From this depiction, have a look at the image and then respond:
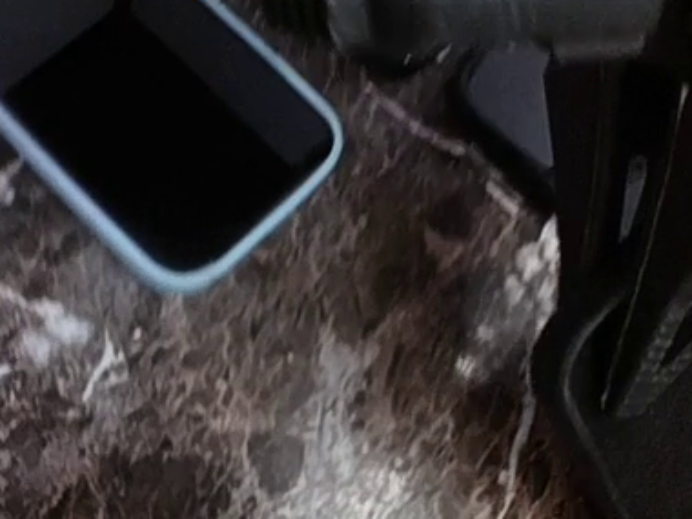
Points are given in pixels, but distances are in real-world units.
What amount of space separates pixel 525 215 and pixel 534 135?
3.0cm

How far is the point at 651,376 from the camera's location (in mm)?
129

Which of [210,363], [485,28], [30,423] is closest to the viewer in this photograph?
[485,28]

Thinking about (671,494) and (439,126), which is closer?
(671,494)

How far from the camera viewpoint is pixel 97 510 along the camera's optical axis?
0.447 feet

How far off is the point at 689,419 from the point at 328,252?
0.387ft

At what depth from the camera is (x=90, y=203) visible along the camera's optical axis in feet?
0.485

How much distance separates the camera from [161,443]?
5.81 inches

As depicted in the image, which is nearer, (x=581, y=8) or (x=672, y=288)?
(x=581, y=8)

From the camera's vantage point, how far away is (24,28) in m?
0.155

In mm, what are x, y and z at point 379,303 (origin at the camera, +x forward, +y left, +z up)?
(182, -10, -13)

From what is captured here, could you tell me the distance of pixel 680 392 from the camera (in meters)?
0.154

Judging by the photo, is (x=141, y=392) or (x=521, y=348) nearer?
(x=141, y=392)

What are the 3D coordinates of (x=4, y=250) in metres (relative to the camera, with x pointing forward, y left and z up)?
(0.147, 0.089, 0.003)

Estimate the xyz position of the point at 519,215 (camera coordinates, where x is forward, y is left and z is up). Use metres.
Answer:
(0.213, -0.061, 0.015)

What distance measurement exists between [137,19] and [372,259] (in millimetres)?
101

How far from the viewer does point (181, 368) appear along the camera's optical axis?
0.155m

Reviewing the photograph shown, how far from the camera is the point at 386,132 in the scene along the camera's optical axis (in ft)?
0.667

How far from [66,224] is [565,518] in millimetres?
175

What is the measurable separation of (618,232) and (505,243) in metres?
0.073

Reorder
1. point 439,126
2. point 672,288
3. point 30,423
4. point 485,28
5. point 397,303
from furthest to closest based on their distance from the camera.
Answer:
point 439,126
point 397,303
point 30,423
point 672,288
point 485,28

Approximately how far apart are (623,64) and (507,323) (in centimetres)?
9.7

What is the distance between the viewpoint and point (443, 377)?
0.183m
